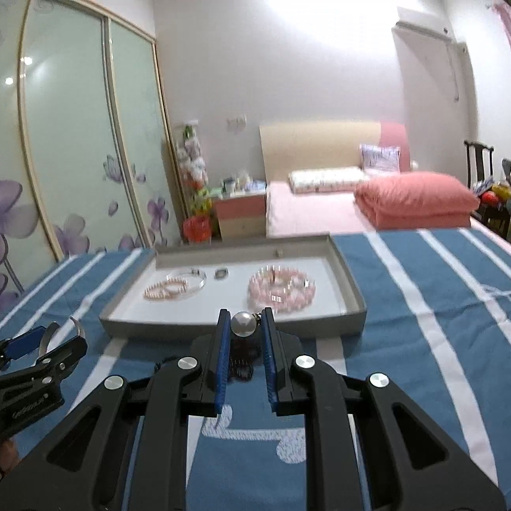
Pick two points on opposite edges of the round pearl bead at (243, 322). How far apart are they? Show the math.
Actual size: about 1.4 cm
Endpoints: (243, 311), (243, 337)
Apparent size = 337 - 311 = 26 px
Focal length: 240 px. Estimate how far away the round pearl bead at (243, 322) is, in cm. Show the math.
Distance = focal length * actual size / apparent size = 240 * 1.4 / 26 = 12.9 cm
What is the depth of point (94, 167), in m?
1.176
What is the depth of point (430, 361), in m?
0.179
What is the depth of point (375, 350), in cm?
21.6
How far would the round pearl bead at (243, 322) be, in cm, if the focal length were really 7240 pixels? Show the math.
Distance = focal length * actual size / apparent size = 7240 * 1.4 / 26 = 389.8 cm
